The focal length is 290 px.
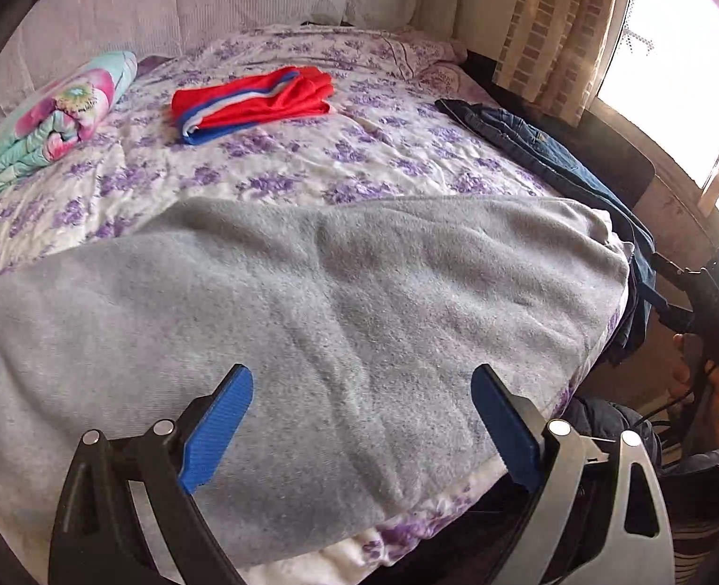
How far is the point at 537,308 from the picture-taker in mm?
175

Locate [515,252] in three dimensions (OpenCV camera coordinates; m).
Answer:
(0.119, -0.030, 0.198)

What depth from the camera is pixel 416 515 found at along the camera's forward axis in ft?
0.366

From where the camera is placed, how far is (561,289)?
0.187 meters

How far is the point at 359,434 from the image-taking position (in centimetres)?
11.9

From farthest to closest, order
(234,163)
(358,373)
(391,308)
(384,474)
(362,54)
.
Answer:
(362,54)
(234,163)
(391,308)
(358,373)
(384,474)

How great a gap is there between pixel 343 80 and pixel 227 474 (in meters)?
0.697

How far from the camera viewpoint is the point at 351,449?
11.4 centimetres

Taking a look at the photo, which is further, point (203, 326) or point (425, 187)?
point (425, 187)

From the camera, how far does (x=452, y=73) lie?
66.6 centimetres

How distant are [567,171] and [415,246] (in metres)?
0.443

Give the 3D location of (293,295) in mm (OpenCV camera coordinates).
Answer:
(-37, 2, 159)

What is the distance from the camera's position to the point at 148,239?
0.143 m

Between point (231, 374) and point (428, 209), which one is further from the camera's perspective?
point (428, 209)

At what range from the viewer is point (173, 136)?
0.285 m

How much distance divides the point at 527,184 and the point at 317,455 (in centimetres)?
43.0

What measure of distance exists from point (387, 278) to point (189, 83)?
2.121ft

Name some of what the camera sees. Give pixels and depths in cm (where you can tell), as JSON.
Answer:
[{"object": "bed", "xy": [279, 169], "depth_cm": 26.4}, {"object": "rolled floral blanket", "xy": [58, 118]}, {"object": "folded red shorts", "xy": [255, 103], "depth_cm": 30.8}]
